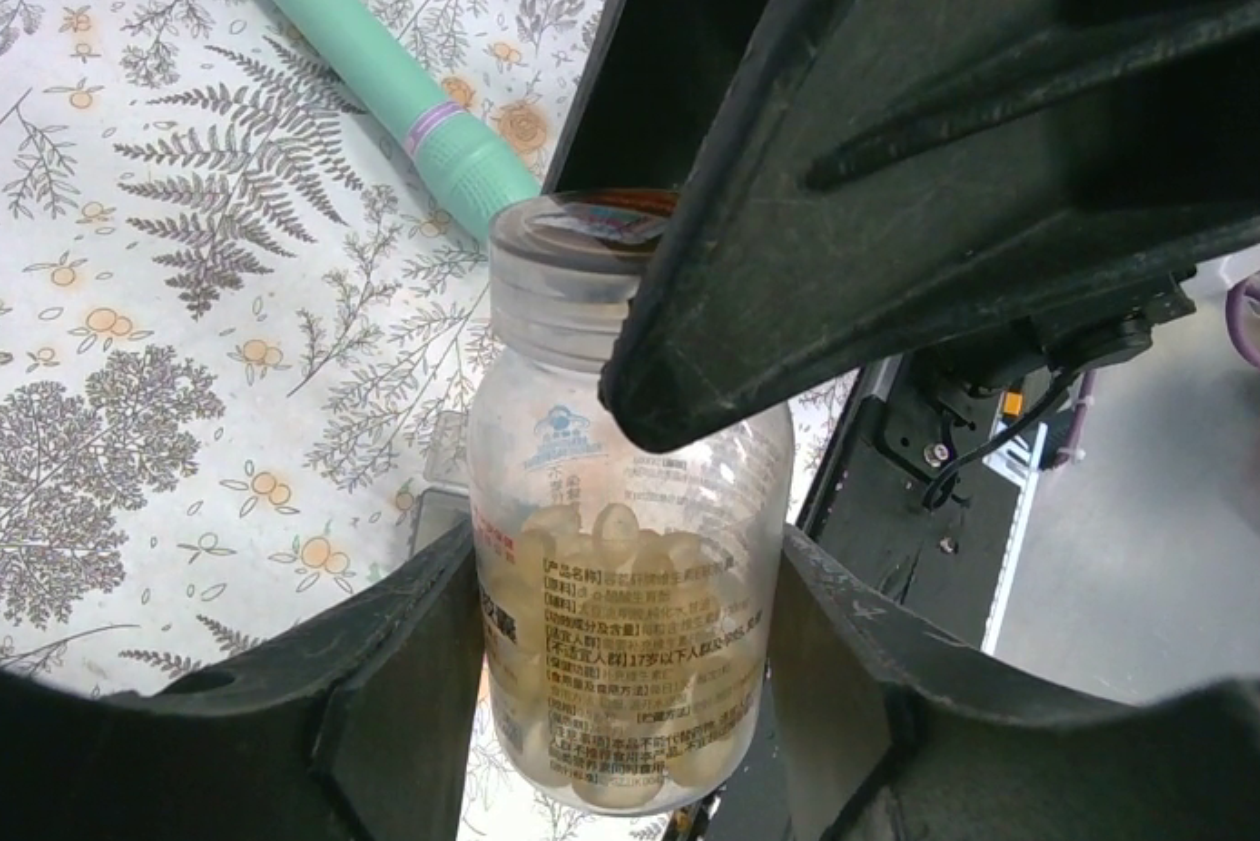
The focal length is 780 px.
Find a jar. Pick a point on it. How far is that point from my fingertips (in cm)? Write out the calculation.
Where the fingertips would meet: pixel (625, 539), depth: about 14.9 cm
Jar: pixel (625, 536), depth: about 10.2 cm
Ahead = object depth - fingertip depth = 10.2 - 14.9 = -4.7 cm
Right of the fingertips: about 0.1 cm
Down from the fingertips: about -0.6 cm
Total distance = sqrt(ahead^2 + right^2 + down^2) = sqrt((-4.7)^2 + 0.1^2 + (-0.6)^2) = 4.7 cm
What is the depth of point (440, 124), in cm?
37.0
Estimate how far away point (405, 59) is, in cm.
37.9
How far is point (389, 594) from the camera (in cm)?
10.2
